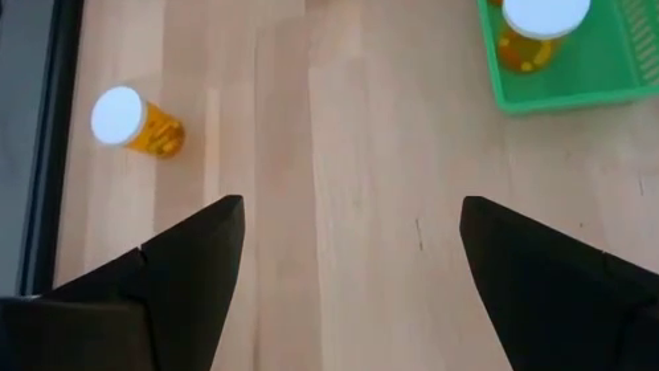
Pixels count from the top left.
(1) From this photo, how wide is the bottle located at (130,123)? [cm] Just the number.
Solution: 4
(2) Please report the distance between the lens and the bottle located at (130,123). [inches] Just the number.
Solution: 12
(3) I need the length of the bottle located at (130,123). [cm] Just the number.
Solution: 7
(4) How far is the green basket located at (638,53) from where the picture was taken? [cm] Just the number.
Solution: 29
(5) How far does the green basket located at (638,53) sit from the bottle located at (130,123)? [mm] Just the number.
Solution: 358
